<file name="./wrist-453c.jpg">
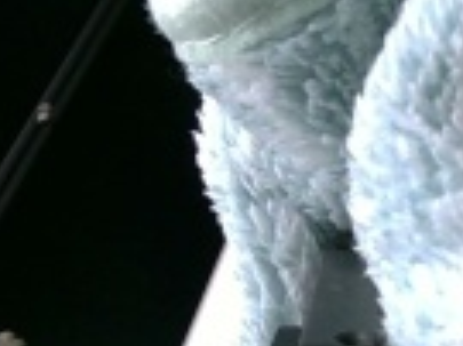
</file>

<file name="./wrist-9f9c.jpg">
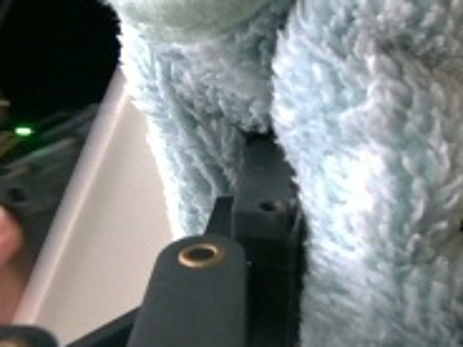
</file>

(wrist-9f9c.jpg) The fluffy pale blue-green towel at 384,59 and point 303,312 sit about 3.6 cm from each other.
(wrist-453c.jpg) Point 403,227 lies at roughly 7.0 cm from the camera.
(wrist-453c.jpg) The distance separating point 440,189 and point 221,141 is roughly 3.4 cm.
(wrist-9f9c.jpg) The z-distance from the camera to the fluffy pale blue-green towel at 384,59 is 6.4 cm.
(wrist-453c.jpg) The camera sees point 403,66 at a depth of 7.0 cm.
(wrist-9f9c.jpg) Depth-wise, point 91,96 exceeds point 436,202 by 130.3 cm.
